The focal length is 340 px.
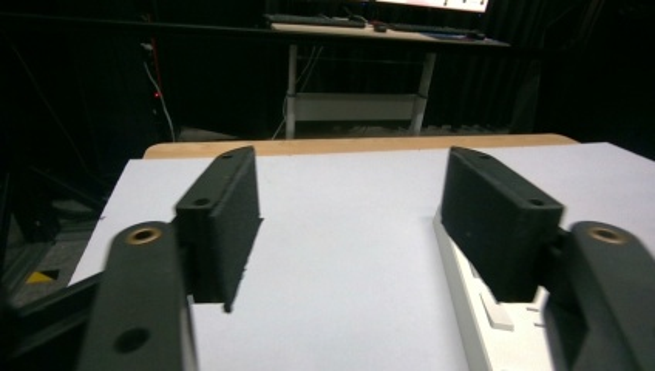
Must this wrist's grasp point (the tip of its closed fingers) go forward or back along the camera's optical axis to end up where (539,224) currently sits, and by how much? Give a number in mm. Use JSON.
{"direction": "back", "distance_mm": 36}

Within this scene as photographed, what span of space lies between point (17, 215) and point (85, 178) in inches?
9.11

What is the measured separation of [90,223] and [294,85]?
1117mm

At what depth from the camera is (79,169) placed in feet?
4.13

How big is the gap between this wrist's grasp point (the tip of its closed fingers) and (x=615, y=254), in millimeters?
67

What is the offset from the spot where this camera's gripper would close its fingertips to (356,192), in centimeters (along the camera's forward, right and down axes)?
(28.8, 2.4, 0.6)

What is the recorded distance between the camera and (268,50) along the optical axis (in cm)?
187.2

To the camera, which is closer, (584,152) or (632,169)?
(632,169)

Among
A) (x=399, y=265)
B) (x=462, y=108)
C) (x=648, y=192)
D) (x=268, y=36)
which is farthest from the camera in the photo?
(x=462, y=108)

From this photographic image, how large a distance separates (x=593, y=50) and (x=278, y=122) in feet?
5.06

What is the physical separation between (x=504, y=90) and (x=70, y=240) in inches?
109.41

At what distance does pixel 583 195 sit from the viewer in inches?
17.32

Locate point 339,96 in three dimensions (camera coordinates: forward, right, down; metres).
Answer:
(1.913, 0.065, -0.508)

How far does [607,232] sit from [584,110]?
154.1 cm

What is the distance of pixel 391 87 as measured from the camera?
85.22 inches

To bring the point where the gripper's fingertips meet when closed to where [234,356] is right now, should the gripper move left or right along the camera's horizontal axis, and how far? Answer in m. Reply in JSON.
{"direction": "left", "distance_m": 0.068}

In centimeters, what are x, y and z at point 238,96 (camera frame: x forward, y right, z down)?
(197.2, -52.4, -52.5)

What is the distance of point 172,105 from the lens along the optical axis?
1.97 meters

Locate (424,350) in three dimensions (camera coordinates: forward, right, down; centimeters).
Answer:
(22.2, 6.4, 10.9)

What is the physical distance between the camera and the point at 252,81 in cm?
193.1

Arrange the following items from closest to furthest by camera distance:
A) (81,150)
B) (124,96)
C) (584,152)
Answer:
(584,152) → (81,150) → (124,96)

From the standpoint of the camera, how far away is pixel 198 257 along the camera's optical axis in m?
0.08

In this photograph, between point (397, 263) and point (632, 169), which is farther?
point (632, 169)

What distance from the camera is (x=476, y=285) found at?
247 mm

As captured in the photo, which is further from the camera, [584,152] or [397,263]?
[584,152]

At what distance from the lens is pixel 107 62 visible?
4.208 feet

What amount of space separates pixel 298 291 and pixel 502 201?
0.20 metres
